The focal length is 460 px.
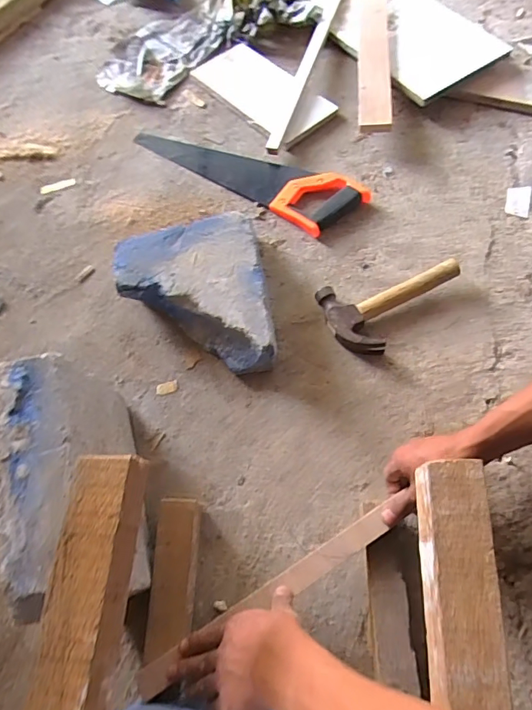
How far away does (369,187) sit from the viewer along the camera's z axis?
78.4 centimetres

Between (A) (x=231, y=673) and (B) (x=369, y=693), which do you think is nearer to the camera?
(B) (x=369, y=693)

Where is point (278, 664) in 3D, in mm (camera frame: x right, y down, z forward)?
(10, 223, 328)

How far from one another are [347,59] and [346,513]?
860mm

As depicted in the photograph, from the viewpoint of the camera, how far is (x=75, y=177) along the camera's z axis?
2.737ft

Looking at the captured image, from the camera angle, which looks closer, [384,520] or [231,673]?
[231,673]

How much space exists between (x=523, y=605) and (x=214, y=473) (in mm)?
405

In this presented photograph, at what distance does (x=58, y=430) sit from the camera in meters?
0.43

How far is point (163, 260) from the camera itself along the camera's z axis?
66.3 centimetres

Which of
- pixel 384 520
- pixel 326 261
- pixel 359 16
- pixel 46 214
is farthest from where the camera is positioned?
pixel 359 16

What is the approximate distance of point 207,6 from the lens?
3.212 feet

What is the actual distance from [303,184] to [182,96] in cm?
32.3

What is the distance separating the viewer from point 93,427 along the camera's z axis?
1.601 feet

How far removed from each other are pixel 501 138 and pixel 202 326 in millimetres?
662

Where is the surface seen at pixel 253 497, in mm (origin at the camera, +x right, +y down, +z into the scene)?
(-14, 182, 587)

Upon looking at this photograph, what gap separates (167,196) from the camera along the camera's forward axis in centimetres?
81.0

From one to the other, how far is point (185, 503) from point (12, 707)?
0.893 ft

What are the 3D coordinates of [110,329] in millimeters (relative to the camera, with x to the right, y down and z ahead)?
(-228, -37, 708)

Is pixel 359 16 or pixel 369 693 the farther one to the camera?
pixel 359 16

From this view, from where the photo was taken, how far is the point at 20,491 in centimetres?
41.1

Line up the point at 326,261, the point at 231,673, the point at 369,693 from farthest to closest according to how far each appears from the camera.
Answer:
1. the point at 326,261
2. the point at 231,673
3. the point at 369,693

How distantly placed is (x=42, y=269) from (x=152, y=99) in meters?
0.40

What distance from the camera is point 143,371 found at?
0.68 meters
